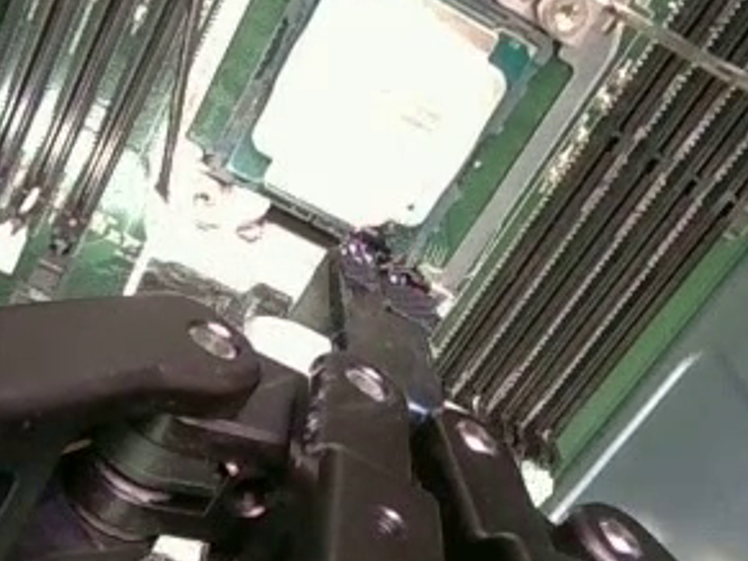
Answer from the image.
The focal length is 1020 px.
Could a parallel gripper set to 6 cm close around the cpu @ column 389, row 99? yes
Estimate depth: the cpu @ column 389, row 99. 20.8 cm
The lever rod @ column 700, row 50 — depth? 20.4 cm
